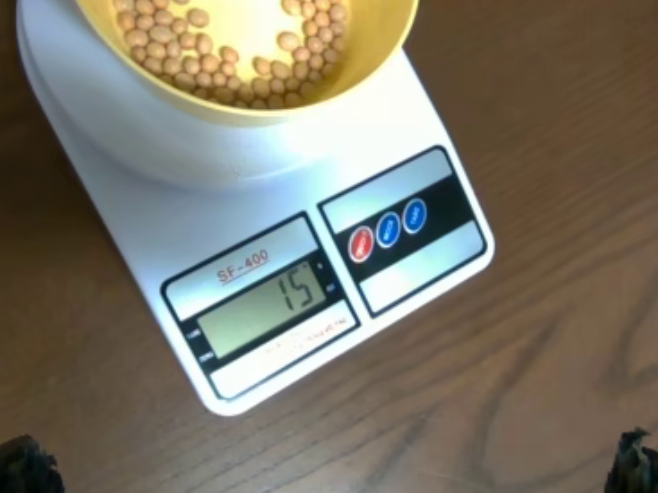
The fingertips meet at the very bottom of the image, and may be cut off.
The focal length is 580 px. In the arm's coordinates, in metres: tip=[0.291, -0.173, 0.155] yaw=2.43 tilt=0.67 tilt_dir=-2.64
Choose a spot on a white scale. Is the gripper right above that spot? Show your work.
White scale: pixel (285, 257)
Spot straight below the gripper: (236, 414)
Error right in the image ≈ 0.017 m
Error up in the image ≈ 0.064 m
Image right, in the arm's axes = (cos(yaw), sin(yaw)) = (cos(2.43), sin(2.43)) = (-0.757, 0.653)
Image up, in the arm's axes = (-sin(yaw), cos(yaw)) = (-0.653, -0.757)
Move = error right × image right + error up × image up = 0.017 × (-0.757, 0.653) + 0.064 × (-0.653, -0.757) = (-0.055, -0.037) m
Target = tip + move = (0.291, -0.173) + (-0.055, -0.037) = (0.236, -0.210) m
Distance to move = √((-0.055)² + (-0.037)²) = 0.066 m
Lined up (within 0.02 m)? 0.066 ≥ 0.02, so no
